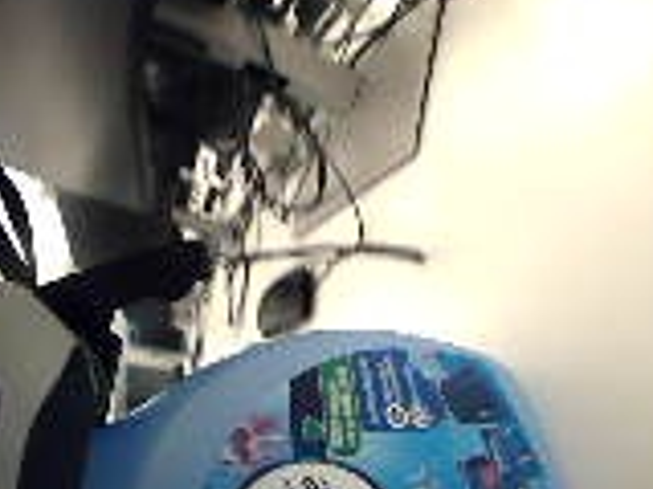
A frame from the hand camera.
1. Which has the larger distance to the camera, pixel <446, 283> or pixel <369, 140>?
pixel <369, 140>
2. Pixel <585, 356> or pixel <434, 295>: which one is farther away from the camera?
pixel <434, 295>
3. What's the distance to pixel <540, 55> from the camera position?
14.1 cm
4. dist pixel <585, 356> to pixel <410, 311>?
10.3 cm
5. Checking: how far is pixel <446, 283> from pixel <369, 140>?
16.0 cm
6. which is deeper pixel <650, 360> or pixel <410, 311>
pixel <410, 311>
